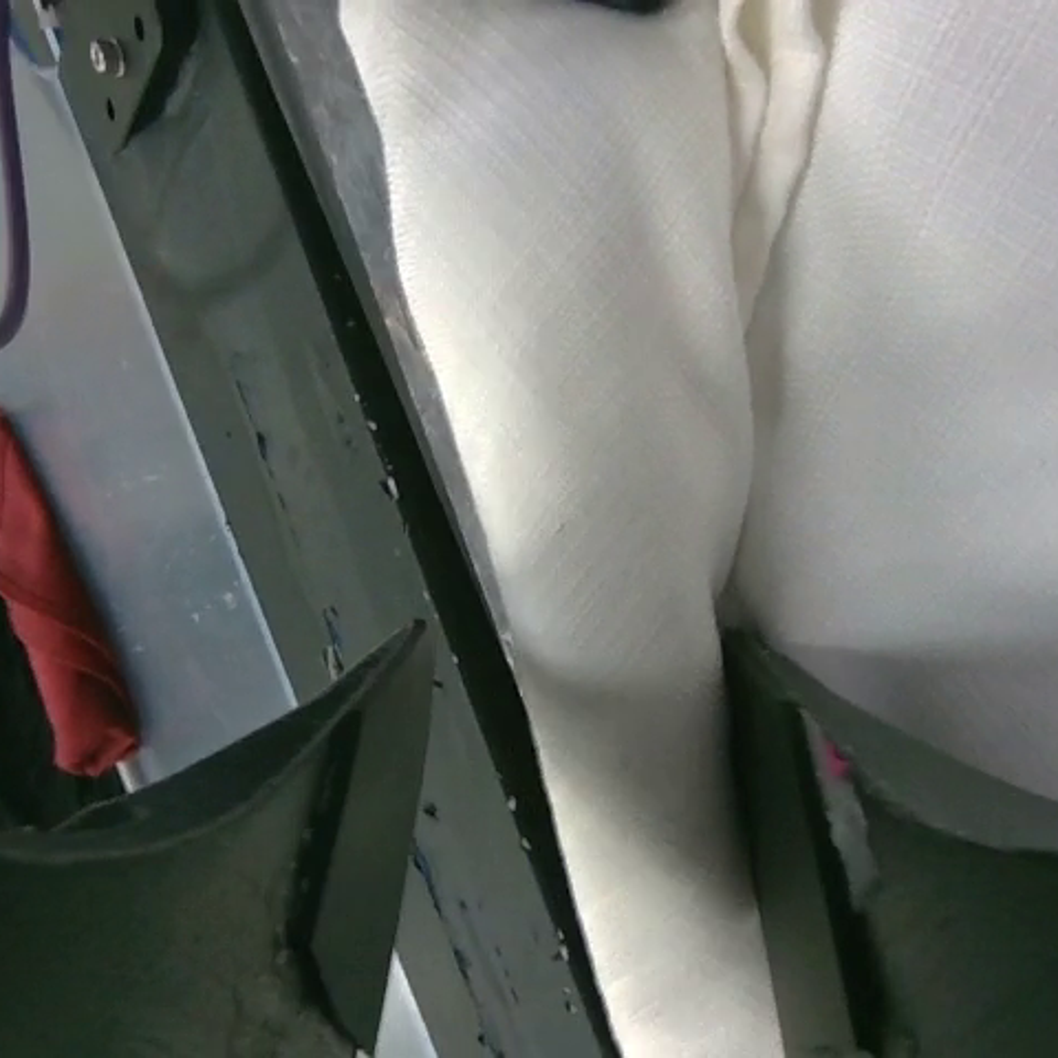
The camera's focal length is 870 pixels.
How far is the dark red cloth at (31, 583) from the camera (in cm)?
50.8
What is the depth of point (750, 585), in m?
0.148
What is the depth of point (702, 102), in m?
0.121
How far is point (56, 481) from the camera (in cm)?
49.7
